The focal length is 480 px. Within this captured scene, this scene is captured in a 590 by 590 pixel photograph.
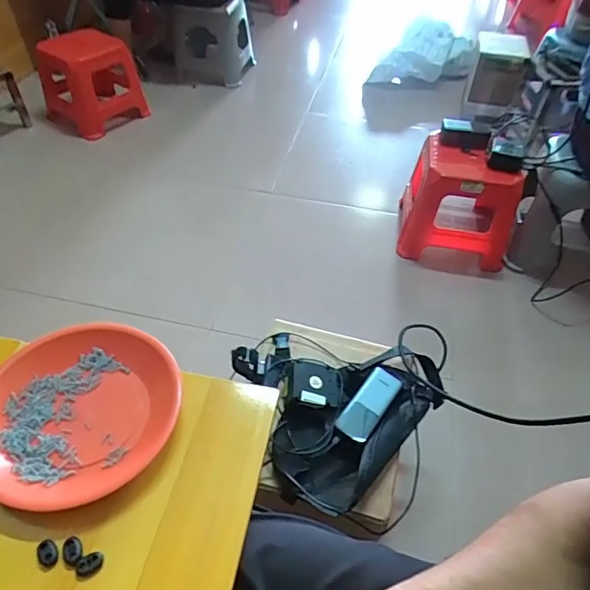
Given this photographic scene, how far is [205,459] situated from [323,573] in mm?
151

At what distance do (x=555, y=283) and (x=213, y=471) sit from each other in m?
1.269

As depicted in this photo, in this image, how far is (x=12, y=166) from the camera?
5.637 feet

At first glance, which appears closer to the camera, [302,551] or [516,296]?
[302,551]

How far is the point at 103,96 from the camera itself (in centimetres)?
198.4

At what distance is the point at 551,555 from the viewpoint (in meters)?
0.361

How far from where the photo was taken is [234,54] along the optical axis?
1.920m

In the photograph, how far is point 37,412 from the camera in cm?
48.2

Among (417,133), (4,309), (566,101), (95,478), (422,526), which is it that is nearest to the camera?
(95,478)

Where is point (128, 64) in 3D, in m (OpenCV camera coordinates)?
(-0.619, -0.860, 1.787)

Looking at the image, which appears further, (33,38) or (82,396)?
(33,38)

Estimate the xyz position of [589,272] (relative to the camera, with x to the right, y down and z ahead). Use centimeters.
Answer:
(83.0, -6.4, 135.1)

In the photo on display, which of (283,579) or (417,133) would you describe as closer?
(283,579)

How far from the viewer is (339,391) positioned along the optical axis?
80.6 centimetres

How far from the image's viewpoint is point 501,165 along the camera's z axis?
1.427 meters

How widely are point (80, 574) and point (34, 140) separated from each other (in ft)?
5.760

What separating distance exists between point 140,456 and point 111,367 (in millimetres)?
111

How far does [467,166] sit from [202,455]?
1214mm

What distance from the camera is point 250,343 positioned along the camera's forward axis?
4.115ft

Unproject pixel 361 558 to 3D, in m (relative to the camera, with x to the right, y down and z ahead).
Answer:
(0.064, 0.253, 0.461)

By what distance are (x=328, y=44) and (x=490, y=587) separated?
229.8 cm

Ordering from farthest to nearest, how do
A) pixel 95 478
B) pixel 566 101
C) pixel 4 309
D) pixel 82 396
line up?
pixel 566 101 > pixel 4 309 > pixel 82 396 > pixel 95 478

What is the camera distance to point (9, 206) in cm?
170.7
